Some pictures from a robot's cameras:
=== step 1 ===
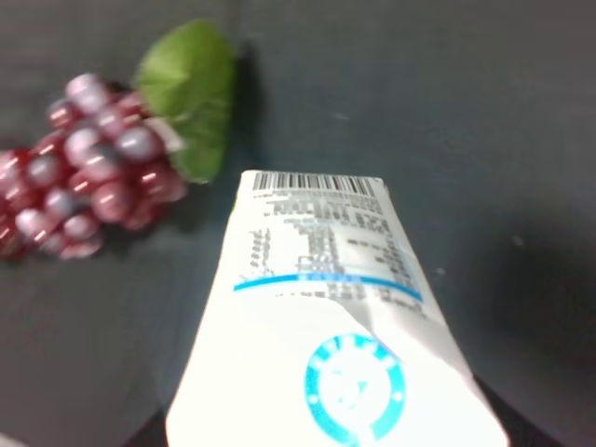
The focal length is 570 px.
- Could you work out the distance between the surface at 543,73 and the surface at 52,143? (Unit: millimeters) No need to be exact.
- 239mm.
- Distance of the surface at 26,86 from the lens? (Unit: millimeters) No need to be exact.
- 335mm.
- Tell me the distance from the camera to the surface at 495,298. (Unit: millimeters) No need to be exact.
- 305mm.
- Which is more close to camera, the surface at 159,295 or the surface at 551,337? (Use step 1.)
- The surface at 551,337.
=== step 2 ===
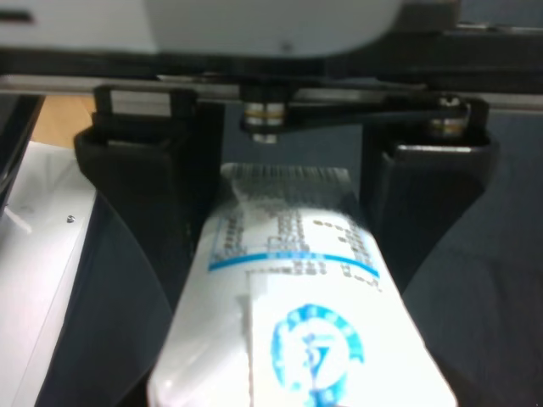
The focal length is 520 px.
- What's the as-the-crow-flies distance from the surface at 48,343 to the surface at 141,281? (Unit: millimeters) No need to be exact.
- 170mm.
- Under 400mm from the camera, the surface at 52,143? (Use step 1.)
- Yes.
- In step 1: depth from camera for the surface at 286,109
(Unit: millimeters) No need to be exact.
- 307mm.
